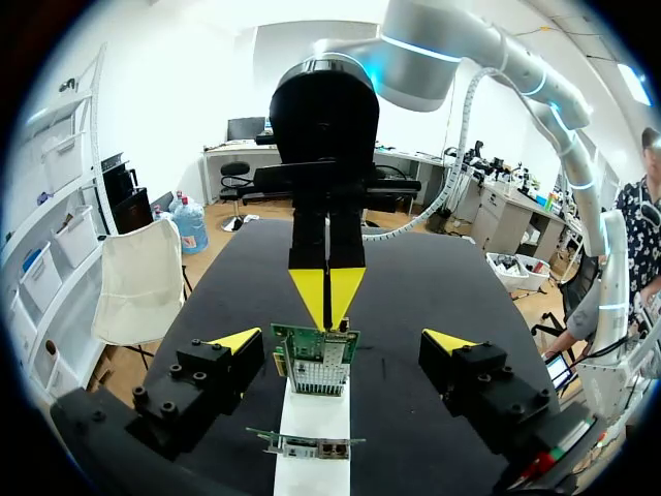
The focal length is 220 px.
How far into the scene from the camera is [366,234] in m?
0.57

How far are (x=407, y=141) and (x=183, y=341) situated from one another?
2.94 metres

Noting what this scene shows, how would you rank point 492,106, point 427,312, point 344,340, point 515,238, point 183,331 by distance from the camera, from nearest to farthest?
point 344,340
point 183,331
point 427,312
point 515,238
point 492,106

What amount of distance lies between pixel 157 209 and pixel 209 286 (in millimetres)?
1701

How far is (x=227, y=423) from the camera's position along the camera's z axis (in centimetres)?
17.4

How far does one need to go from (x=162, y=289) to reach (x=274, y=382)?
1003 mm

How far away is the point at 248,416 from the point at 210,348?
209mm

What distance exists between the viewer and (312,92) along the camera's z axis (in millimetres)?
95

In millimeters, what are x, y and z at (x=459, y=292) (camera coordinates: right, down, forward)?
(249, 84, 404)

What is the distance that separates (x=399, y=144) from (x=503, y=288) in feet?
8.49

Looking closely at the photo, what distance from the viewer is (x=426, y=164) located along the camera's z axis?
2434 millimetres

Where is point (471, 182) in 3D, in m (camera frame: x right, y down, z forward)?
(1.459, -0.786, 2.016)

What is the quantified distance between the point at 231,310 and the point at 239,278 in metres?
0.08

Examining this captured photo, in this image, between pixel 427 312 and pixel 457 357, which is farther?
pixel 427 312

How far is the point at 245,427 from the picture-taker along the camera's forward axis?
0.576 ft

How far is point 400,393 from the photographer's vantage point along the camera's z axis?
0.770 feet

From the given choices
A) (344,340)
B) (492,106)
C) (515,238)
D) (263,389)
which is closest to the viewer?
(344,340)

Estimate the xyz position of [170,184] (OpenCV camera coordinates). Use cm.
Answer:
(-182.2, -73.5, 172.5)

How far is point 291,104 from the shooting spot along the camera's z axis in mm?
101

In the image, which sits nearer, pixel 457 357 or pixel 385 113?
pixel 457 357

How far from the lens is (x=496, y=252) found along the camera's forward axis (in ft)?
5.33

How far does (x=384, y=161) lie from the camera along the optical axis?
2.47m

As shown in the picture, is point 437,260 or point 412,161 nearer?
point 437,260
